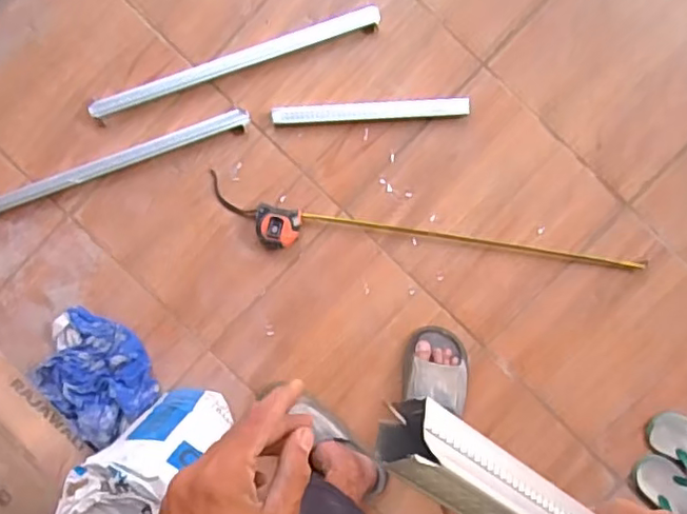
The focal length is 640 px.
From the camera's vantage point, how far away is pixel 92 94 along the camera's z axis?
1275 mm

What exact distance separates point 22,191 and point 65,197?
0.293ft

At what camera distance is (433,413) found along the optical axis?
0.288 meters

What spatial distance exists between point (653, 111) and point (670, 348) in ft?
1.522

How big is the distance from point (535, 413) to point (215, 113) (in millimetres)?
888

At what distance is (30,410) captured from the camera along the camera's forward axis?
1257mm

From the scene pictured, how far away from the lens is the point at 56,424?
4.264 feet

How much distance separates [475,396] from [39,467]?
2.859ft

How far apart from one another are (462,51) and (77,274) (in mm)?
904

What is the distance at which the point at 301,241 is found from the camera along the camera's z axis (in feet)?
4.260

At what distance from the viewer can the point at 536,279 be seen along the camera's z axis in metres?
1.288

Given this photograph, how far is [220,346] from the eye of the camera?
1.326 meters

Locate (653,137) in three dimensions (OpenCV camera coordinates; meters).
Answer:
(0.601, -0.231, 1.232)

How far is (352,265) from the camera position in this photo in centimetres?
129.2

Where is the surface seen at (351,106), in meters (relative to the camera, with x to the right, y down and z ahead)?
(0.016, -0.296, 1.255)

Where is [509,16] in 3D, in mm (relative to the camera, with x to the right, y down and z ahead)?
(322, -467, 1235)

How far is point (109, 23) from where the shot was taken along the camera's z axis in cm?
126.1

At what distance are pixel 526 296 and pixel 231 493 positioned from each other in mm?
1037
